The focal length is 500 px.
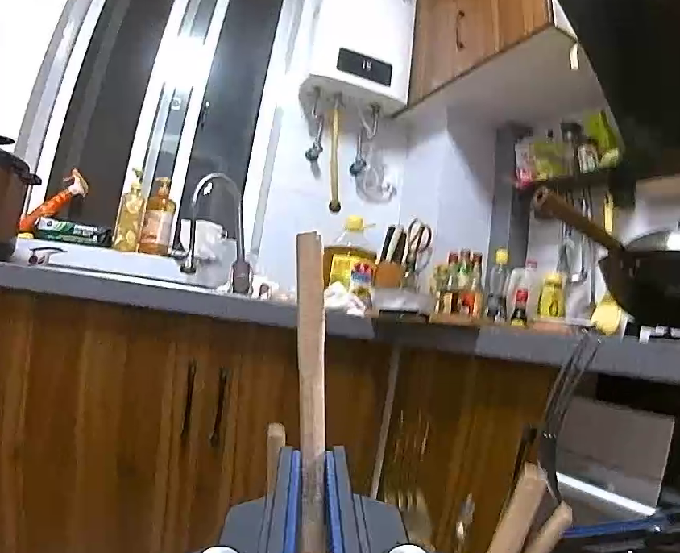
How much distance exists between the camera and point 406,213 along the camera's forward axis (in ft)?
5.566

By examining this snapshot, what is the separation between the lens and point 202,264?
1.468 metres

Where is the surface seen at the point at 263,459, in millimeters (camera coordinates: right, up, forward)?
(-157, -373, 964)

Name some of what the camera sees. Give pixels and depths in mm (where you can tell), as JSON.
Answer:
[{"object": "wooden chopstick", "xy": [310, 348], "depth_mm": 129}, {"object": "fork", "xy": [573, 380]}]

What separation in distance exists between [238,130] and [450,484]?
1.407m

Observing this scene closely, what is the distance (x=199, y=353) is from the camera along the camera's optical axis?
3.045ft

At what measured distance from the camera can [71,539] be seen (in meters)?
0.794

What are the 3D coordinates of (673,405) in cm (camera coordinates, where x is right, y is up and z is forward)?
(41.7, -14.2, 50.1)

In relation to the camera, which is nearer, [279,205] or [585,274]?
[585,274]

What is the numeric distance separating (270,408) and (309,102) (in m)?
1.100

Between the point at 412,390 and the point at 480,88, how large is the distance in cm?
95.6

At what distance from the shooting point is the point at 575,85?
1212mm

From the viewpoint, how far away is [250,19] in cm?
177.6

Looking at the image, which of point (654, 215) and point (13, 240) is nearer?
point (13, 240)

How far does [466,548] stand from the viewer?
0.729m

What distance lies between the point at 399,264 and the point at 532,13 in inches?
33.65

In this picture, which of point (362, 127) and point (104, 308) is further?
point (362, 127)

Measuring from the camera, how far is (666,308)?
718 millimetres
